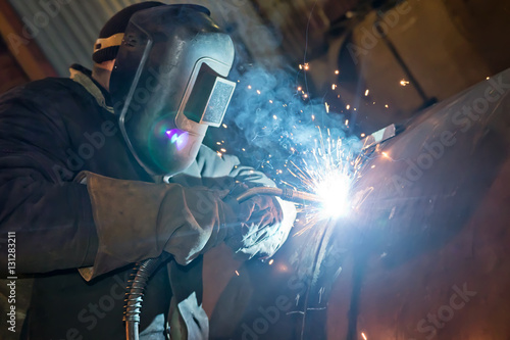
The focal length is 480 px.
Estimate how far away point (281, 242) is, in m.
0.978
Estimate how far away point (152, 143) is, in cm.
95.7
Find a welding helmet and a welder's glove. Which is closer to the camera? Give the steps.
Welding helmet: at (170, 85), depth: about 94.6 cm
Welder's glove: at (152, 221), depth: about 77.9 cm
Comparison: 77.9 < 94.6
Closer: welder's glove
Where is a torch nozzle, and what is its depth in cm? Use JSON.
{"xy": [281, 194], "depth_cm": 90.9}
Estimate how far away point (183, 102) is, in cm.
95.3
